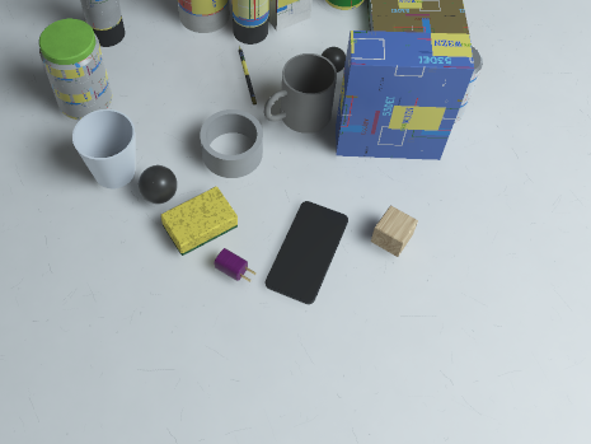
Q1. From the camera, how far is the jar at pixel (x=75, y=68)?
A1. 104 cm from the camera.

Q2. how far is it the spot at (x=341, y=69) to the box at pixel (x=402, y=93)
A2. Roughly 22 cm in a straight line.

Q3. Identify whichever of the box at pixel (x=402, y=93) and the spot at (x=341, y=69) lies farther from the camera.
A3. The farther one is the spot at (x=341, y=69).

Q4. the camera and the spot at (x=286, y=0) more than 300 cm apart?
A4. No.

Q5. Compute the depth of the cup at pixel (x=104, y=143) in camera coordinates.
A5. Estimated at 109 cm.

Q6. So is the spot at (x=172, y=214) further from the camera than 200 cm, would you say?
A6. No.

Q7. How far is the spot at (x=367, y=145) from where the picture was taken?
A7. It's about 111 cm away.

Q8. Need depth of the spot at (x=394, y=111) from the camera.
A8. Roughly 104 cm.

